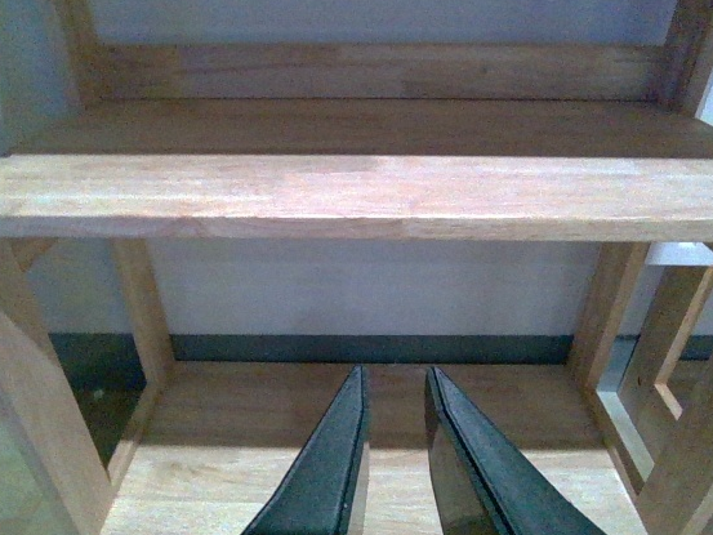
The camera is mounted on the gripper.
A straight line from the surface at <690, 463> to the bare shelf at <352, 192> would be 0.428 metres long.
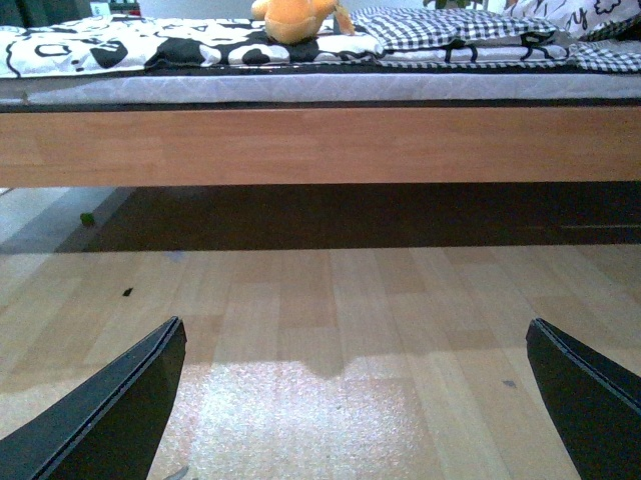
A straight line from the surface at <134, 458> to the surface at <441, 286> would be 0.996 metres long.
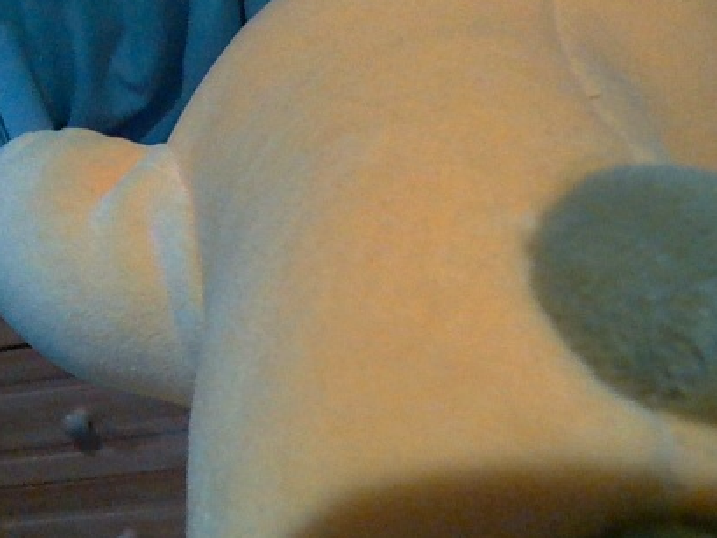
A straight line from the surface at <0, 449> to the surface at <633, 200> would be 0.793 metres long.
